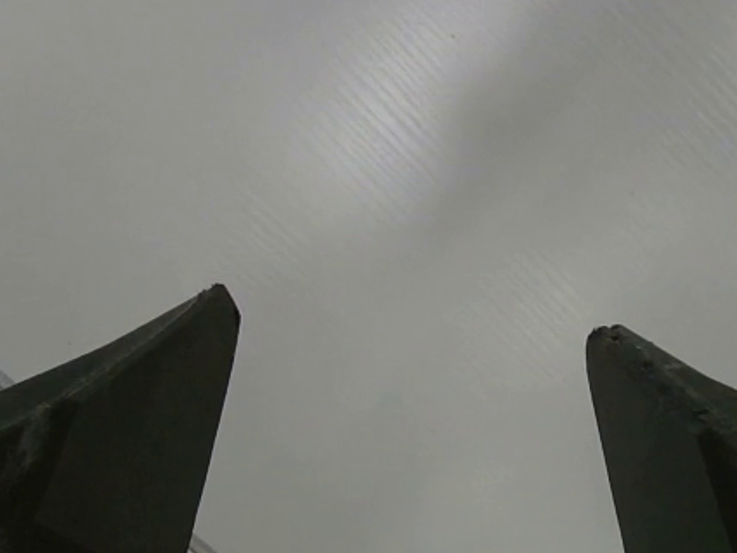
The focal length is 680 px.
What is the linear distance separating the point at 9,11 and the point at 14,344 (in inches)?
7.18

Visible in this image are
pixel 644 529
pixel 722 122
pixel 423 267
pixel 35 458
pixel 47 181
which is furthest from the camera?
pixel 47 181

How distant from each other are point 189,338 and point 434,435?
257mm

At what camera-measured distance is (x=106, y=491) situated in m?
0.095

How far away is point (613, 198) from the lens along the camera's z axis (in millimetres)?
304

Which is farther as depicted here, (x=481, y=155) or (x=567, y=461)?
(x=567, y=461)

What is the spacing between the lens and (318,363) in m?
0.368

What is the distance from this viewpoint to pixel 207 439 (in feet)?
0.449

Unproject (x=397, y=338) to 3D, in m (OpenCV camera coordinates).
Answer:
(0.016, 0.032, 0.353)

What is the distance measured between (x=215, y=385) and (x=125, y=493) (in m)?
0.043

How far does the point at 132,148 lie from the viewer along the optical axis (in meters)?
0.349

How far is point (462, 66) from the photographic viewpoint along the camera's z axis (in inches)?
11.79

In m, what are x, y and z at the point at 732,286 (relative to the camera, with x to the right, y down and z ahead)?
(0.172, 0.005, 0.305)

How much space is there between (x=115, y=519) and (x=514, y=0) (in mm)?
261

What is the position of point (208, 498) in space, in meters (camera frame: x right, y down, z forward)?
(-0.094, 0.131, 0.416)

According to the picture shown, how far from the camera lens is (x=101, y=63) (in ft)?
1.105

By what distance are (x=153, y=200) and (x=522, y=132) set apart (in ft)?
0.620

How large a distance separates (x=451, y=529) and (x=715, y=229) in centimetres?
21.9

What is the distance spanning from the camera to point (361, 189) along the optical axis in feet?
1.082

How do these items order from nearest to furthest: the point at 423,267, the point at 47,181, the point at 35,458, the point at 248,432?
the point at 35,458
the point at 423,267
the point at 47,181
the point at 248,432

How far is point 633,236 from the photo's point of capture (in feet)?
1.011

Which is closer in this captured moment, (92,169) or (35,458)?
(35,458)

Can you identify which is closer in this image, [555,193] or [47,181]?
[555,193]
